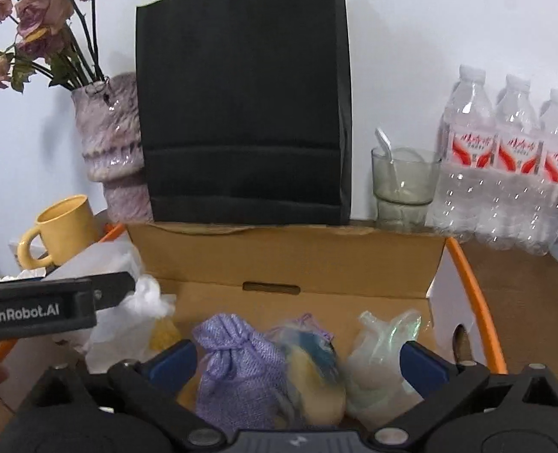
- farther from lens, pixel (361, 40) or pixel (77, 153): Pixel (77, 153).
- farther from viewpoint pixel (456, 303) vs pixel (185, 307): Pixel (185, 307).
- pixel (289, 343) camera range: 19.6 centimetres.
